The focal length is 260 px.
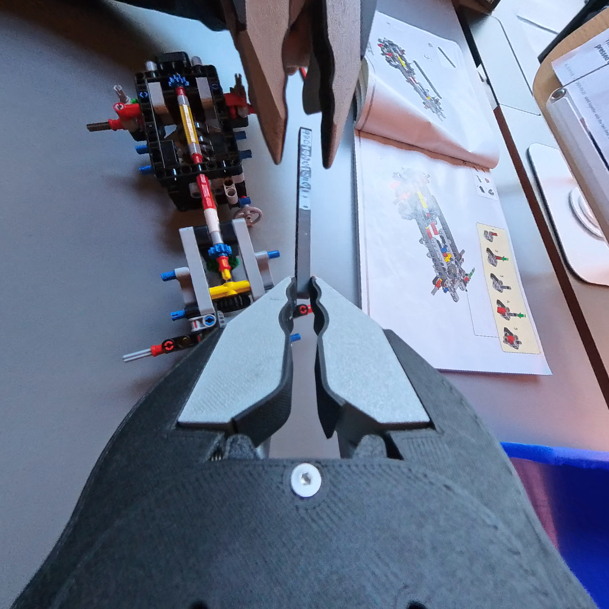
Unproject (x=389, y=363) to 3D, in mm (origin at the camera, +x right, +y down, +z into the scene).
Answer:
(27, 19, 81)

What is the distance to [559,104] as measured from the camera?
0.280 metres

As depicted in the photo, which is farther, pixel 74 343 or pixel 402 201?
pixel 402 201

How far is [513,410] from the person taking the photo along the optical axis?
23.0 cm

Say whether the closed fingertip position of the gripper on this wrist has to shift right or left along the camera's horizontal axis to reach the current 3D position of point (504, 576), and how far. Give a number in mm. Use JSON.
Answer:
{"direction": "right", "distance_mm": 31}

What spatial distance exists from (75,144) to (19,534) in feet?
0.841

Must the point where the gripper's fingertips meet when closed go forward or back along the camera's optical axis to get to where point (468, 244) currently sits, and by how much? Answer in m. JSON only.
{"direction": "forward", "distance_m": 0.124}

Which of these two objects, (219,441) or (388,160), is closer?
(219,441)

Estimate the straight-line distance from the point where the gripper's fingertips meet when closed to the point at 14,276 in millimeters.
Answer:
186

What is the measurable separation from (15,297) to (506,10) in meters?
0.913

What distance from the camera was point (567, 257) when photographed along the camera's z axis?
1.040 ft

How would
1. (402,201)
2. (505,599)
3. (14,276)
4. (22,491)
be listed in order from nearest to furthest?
(505,599)
(22,491)
(14,276)
(402,201)

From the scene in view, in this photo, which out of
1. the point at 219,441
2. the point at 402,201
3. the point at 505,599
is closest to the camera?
the point at 505,599

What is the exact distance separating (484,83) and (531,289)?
36.4 centimetres

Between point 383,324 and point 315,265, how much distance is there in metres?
0.078

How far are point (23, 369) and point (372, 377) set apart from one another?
0.662ft

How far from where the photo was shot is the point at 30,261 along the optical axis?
0.169 m

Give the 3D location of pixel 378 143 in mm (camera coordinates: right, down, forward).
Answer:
(84, -183, 290)

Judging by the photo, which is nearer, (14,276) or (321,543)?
(321,543)

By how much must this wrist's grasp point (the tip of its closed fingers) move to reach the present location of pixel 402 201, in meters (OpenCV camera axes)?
(0.104, -0.095, 0.117)

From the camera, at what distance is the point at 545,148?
0.386m

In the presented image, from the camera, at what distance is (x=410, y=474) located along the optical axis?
51mm

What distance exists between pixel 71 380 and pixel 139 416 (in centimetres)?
13.6

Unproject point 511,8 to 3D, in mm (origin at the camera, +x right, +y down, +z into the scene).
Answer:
(430, -616, 531)

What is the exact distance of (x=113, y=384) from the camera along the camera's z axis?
160 mm

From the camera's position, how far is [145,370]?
167 millimetres

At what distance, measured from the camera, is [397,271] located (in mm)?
242
